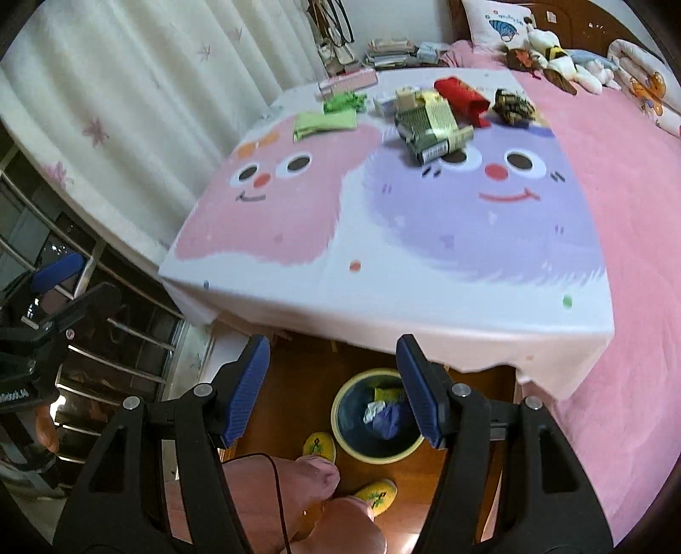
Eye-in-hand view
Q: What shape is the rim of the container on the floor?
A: Its rim is round.
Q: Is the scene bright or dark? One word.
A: Bright
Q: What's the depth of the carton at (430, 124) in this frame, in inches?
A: 12.2
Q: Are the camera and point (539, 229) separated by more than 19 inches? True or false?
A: false
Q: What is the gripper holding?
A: Nothing, its jaws are empty.
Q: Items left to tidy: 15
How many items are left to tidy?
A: 15 items
